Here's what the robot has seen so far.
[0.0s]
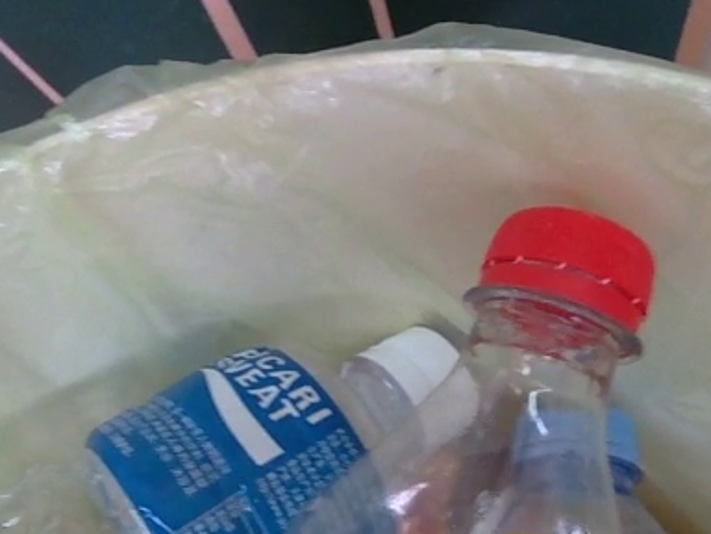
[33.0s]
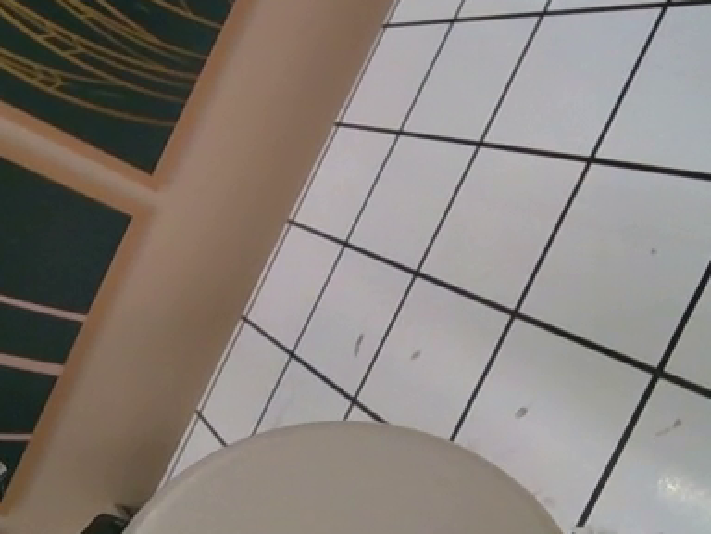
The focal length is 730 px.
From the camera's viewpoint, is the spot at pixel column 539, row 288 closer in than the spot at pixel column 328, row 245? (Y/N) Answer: Y
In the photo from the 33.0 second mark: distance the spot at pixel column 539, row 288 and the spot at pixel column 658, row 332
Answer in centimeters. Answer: approx. 8.1 cm
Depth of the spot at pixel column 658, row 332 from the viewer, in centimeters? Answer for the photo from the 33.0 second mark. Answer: approx. 36.0 cm
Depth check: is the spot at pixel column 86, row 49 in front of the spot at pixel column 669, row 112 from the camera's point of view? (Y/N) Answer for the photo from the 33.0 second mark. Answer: N
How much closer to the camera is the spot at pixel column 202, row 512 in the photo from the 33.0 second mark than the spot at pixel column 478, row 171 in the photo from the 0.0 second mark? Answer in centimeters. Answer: 6.8 cm
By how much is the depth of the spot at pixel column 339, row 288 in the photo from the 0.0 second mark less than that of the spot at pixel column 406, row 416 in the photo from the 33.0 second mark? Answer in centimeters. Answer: 29.6 cm
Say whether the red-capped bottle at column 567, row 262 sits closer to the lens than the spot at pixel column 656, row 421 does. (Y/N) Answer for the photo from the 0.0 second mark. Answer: Y
